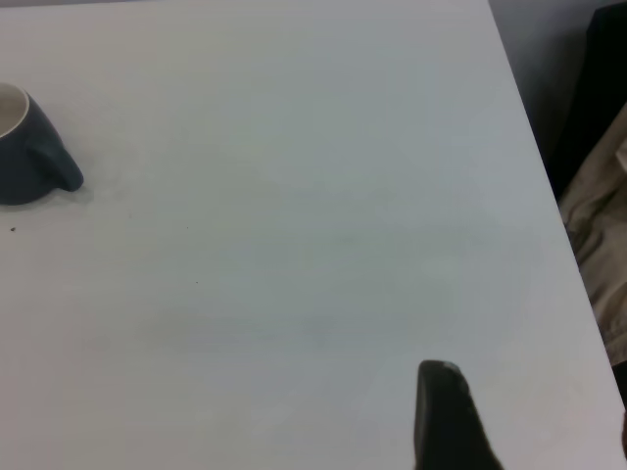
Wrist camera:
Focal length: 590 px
distance from camera to pixel [186, 65]? Answer in a sentence. The range from the camera to pixel [186, 65] is 27.3 inches.
Estimate the real-world distance between pixel [353, 166] and pixel [597, 382]. Answer in a sentence. The Euclidean distance from pixel [353, 166] to pixel [597, 382] measures 11.6 inches.
Work out how far pixel [597, 382] is from the camera's viewpoint. Answer in a sentence. The camera is separated from pixel [597, 382] by 19.1 inches.
I want to know how far pixel [304, 375] is from the camera. Answer in a sentence. The depth at pixel [304, 375] is 19.3 inches.
Compare the depth of pixel [577, 414] and pixel [500, 198]; which is closer to the camera? Answer in a sentence. From the camera's viewpoint, the closer of pixel [577, 414] and pixel [500, 198] is pixel [577, 414].
Could you work out the distance between pixel [186, 65] and pixel [577, 414]? Answer in a sentence. The distance of pixel [186, 65] from pixel [577, 414] is about 21.2 inches.
I'd like the distance from the camera to pixel [353, 166]. Answer in a sentence. From the lens, pixel [353, 166] is about 24.0 inches away.
How far back from the lens is pixel [409, 61]? Answer in a sentence. The distance from the camera to pixel [409, 61] comes out to 27.2 inches.
